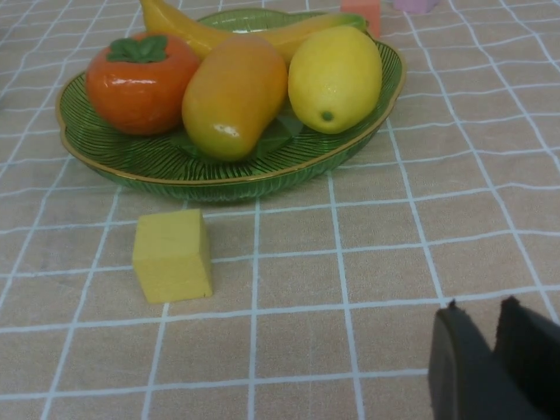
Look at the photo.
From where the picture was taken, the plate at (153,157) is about 39 centimeters away.
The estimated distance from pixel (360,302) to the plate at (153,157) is 20 centimeters.
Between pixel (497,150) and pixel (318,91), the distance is 13 centimeters.
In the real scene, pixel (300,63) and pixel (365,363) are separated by 21 centimeters, point to point.
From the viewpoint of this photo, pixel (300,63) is 37 centimeters away.
